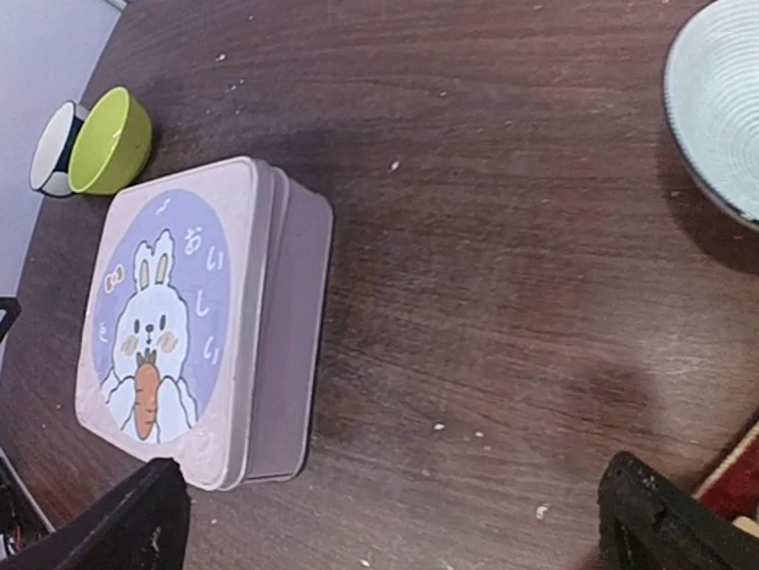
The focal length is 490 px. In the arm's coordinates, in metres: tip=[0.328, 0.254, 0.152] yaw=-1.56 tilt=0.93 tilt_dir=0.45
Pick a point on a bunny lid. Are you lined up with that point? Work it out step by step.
Bunny lid: at (173, 308)
Going straight down, the gripper lands at: (540, 447)
Gap right in the image: about -0.190 m
Gap up in the image: about 0.078 m
Image right, in the arm's axes = (cos(yaw), sin(yaw)) = (cos(-1.56), sin(-1.56)) = (0.011, -1.000)
Image up, in the arm's axes = (-sin(yaw), cos(yaw)) = (1.000, 0.011)
Move = gap right * image right + gap up * image up = -0.190 * (0.011, -1.000) + 0.078 * (1.000, 0.011) = (0.076, 0.191) m
Goal = tip + move = (0.328, 0.254) + (0.076, 0.191) = (0.404, 0.445) m
Length of the move = sqrt(0.076^2 + 0.191^2) = 0.206 m
Lined up (within 0.02 m)? 0.206 >= 0.02, so no
